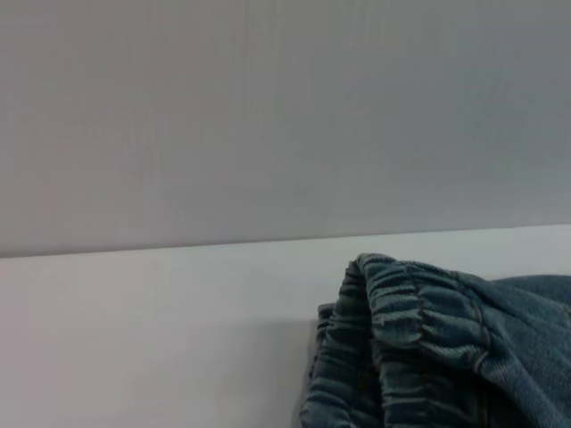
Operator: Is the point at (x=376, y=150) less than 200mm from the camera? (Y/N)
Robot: N
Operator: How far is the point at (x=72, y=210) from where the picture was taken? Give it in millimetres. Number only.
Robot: 312
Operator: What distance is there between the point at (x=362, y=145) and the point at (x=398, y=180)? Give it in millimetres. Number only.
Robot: 37
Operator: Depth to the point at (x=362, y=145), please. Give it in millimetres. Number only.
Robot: 305
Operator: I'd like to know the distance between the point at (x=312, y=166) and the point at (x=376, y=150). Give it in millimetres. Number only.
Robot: 37
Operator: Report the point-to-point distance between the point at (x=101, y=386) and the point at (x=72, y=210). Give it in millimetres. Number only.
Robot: 104
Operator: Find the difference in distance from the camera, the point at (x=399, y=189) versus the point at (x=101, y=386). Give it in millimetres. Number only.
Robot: 69
